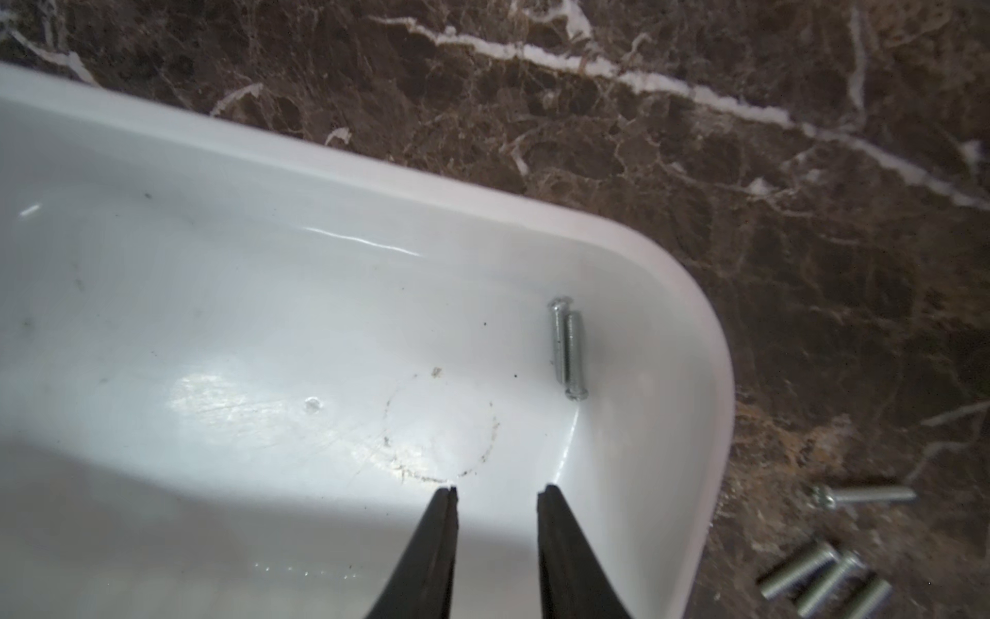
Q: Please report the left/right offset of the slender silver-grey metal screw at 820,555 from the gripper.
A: right: 5 inches
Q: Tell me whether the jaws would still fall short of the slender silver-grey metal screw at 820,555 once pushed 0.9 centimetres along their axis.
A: yes
